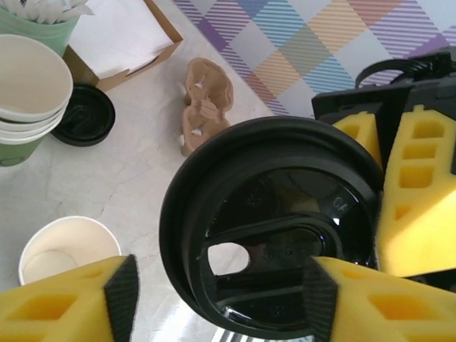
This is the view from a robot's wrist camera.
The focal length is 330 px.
Query: Which direction, left or right, must x grow across the image so that the cup gets a smaller x than the black lid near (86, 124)?
Result: right
Query: After rotating the picture a whole turn, is the cup on the left or right of the black lid?
Result: left
